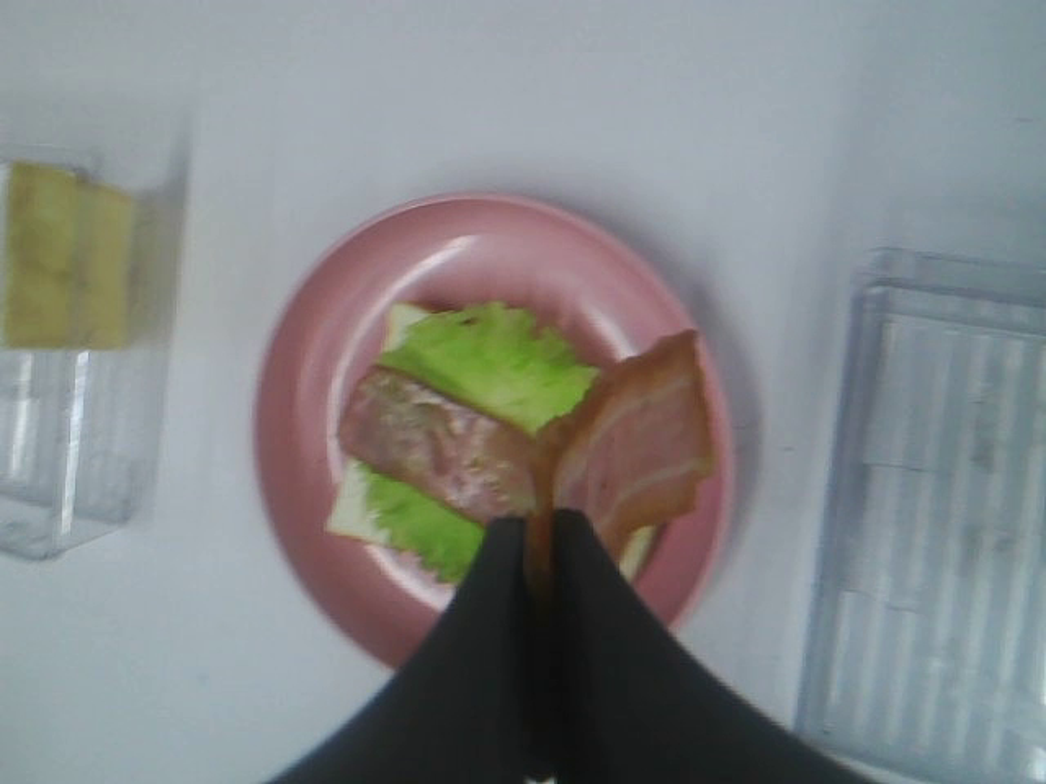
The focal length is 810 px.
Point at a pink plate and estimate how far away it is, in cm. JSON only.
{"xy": [445, 252], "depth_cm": 35.5}
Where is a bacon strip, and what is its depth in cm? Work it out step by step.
Location: (460, 456)
Endpoints: (422, 490), (465, 405)
Size in the image = √((465 − 422)² + (490 − 405)²) = 95 px
Real size ≈ 3.9 cm
Distance from the camera = focal length × real size / size in the image = 810 × 3.9 / 95 = 33.3 cm
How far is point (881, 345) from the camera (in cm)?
31.4
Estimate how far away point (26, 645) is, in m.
0.436
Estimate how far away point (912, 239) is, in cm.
31.2
